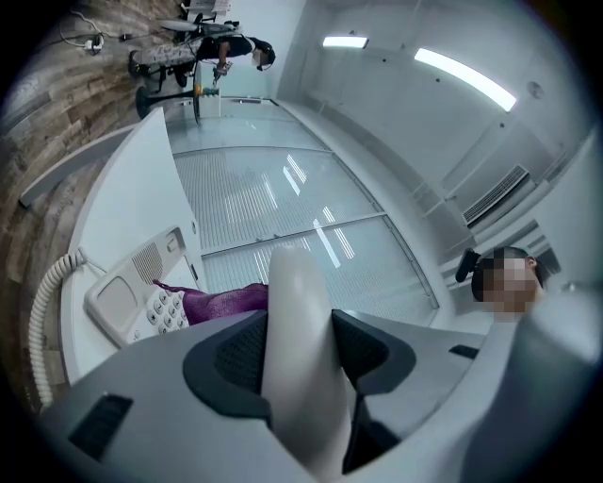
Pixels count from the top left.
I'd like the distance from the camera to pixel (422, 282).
Approximately 108.4 cm

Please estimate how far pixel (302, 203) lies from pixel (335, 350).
Approximately 105.2 cm

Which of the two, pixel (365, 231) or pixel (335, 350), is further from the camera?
Pixel (365, 231)

